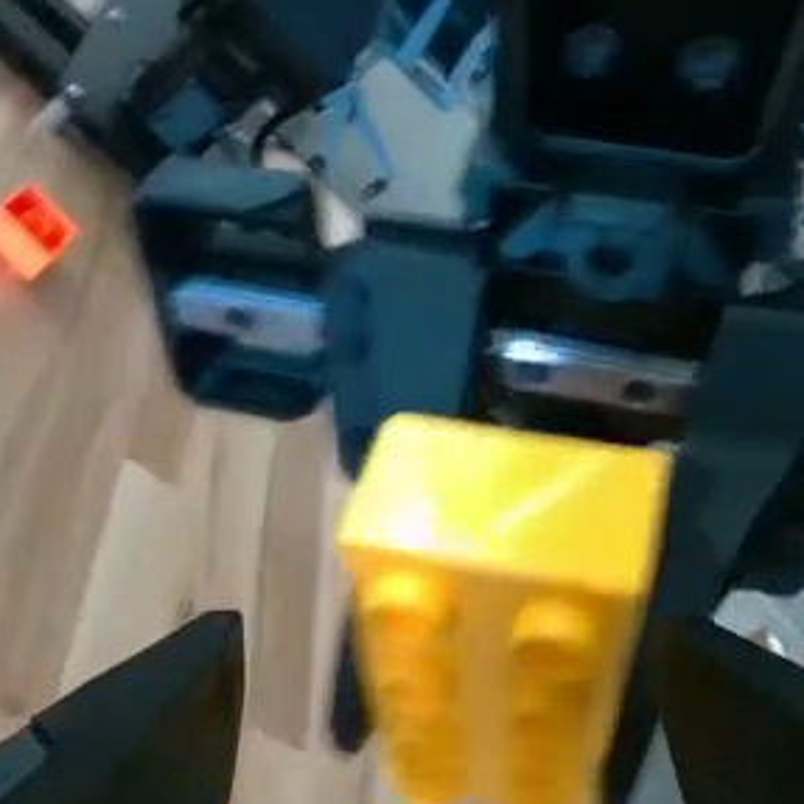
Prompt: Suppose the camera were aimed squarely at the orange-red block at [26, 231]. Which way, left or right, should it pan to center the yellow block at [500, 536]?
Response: right

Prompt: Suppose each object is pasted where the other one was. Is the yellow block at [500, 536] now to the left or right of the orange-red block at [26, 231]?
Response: left

